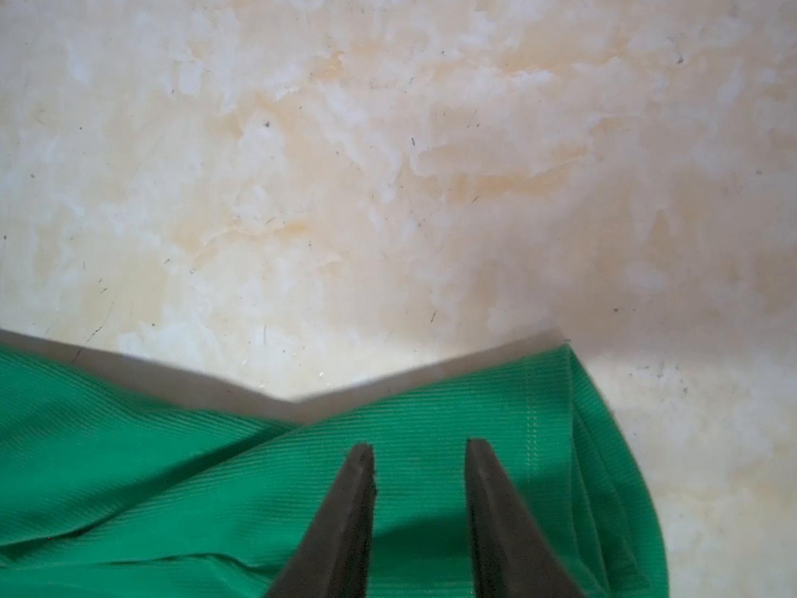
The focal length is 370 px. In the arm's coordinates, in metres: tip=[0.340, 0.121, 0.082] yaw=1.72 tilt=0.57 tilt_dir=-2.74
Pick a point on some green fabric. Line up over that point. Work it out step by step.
Green fabric: at (66, 485)
Going straight down, the gripper lands at: (435, 409)
Error right in the image: about -0.166 m
Error up in the image: about -0.037 m
Image right, in the arm's axes = (cos(yaw), sin(yaw)) = (cos(1.72), sin(1.72)) = (-0.149, 0.989)
Image up, in the arm's axes = (-sin(yaw), cos(yaw)) = (-0.989, -0.149)
Move = error right * image right + error up * image up = -0.166 * (-0.149, 0.989) + (-0.037) * (-0.989, -0.149) = (0.061, -0.159) m
Goal = tip + move = (0.340, 0.121) + (0.061, -0.159) = (0.401, -0.038) m
Distance to move = sqrt(0.061^2 + (-0.159)^2) = 0.170 m
Already lined up (within 0.02 m)? 0.170 >= 0.02, so no
